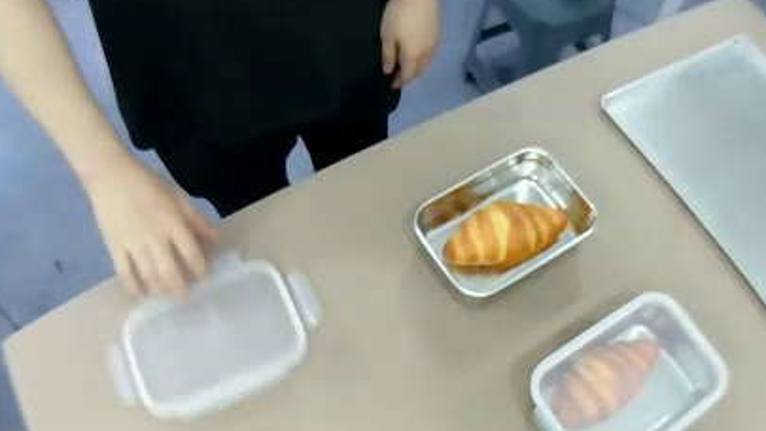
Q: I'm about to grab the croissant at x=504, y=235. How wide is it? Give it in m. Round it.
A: 0.07m
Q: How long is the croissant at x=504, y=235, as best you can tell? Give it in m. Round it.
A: 0.11m
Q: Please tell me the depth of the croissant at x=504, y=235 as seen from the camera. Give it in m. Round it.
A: 0.72m
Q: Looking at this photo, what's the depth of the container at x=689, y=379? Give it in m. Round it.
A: 0.71m
